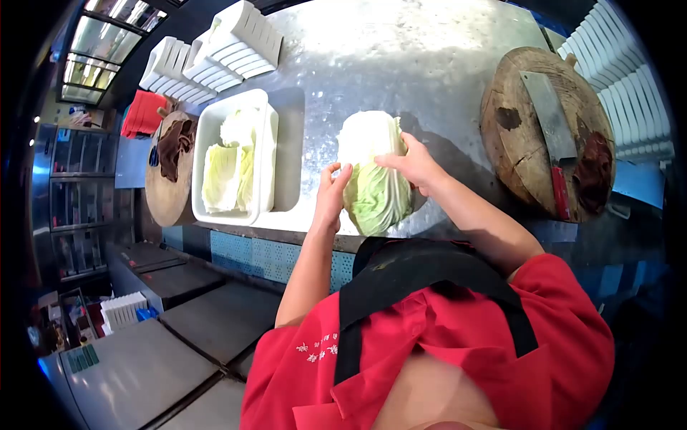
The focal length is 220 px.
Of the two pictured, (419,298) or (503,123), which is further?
(503,123)

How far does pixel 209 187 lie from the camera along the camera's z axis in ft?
1.595

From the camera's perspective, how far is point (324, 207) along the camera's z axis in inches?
14.28

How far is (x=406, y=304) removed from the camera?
21.4cm

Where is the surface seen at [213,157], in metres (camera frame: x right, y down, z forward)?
(-0.328, -0.137, 0.471)

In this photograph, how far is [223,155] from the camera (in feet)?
1.669

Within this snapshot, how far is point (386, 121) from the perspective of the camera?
37.9cm

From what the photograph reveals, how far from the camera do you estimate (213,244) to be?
5.352 feet

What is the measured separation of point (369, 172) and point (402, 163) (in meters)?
0.063

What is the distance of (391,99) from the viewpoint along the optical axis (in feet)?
1.533

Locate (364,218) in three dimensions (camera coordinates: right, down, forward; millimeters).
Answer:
(37, 10, 391)

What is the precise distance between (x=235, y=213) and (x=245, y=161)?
0.142 m

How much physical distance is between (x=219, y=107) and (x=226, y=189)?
9.78 inches

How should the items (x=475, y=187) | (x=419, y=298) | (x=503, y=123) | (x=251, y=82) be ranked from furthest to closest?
(x=251, y=82) → (x=475, y=187) → (x=503, y=123) → (x=419, y=298)

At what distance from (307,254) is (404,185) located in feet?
0.700

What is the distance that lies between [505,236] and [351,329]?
0.246 metres

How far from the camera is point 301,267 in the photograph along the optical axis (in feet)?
1.153

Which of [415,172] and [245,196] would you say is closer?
[415,172]

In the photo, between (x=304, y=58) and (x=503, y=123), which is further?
(x=304, y=58)

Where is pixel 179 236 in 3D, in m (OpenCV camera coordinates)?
(-1.668, 0.244, 1.772)

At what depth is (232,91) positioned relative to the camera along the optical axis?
614 millimetres

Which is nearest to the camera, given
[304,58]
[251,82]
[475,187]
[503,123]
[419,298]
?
[419,298]

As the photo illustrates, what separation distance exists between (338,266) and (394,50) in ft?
3.883
